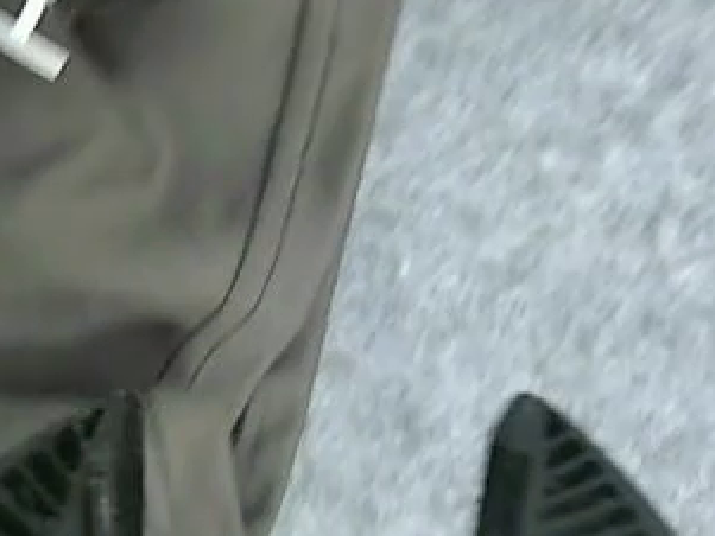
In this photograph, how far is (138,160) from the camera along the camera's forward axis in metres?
0.21

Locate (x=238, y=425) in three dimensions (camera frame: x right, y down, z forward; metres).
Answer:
(-0.025, 0.033, 0.221)

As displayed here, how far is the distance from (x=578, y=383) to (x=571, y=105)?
6.0 cm

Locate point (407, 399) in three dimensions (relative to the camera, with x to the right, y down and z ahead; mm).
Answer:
(11, 28, 231)

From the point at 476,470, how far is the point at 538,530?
5.09 inches

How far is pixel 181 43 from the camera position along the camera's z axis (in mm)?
216

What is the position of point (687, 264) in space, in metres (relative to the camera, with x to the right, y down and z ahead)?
(0.071, -0.001, 0.236)

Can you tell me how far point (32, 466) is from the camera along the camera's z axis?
4.35 inches

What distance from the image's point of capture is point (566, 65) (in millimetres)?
231

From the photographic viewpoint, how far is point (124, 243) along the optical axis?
8.41 inches

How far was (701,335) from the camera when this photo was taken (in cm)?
23.7

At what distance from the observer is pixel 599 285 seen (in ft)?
0.77

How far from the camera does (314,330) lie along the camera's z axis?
0.734 ft

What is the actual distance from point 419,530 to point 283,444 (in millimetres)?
36

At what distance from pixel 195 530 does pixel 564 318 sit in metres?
0.09

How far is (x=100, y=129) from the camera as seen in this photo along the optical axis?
212mm

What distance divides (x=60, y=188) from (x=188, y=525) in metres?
0.07

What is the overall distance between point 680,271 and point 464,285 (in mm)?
47
